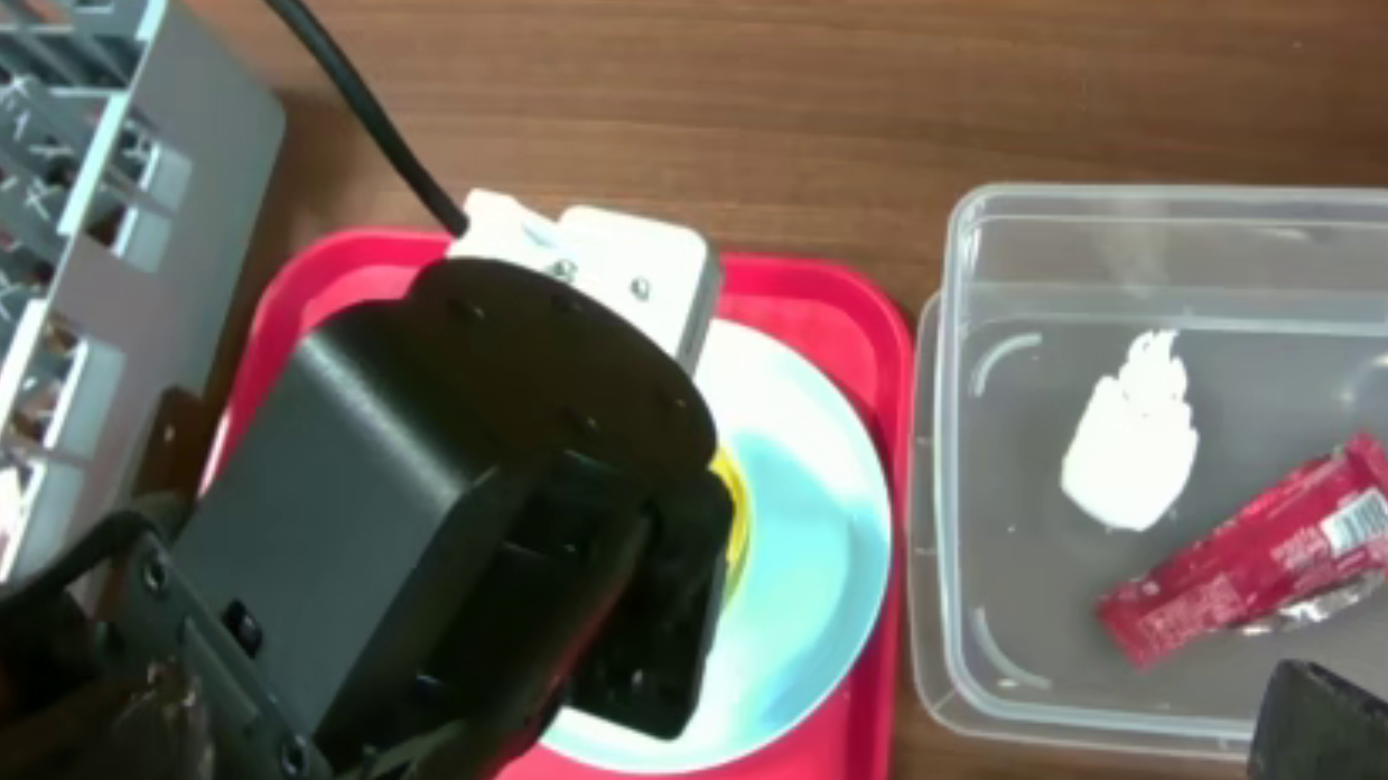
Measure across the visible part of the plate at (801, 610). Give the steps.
Actual span ≈ 16.4 cm
Edges: (672, 771), (830, 385)
Span in pixels = √((830 - 672)² + (771 - 385)²) = 417 px
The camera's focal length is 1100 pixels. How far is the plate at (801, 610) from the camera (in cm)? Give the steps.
Depth = focal length · actual span / span in pixels = 1100 · 16.4 / 417 = 43.3 cm
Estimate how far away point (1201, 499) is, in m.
0.441
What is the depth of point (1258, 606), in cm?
40.7
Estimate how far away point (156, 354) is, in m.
0.476
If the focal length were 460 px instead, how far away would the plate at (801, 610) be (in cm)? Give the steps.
Depth = focal length · actual span / span in pixels = 460 · 16.4 / 417 = 18.1 cm
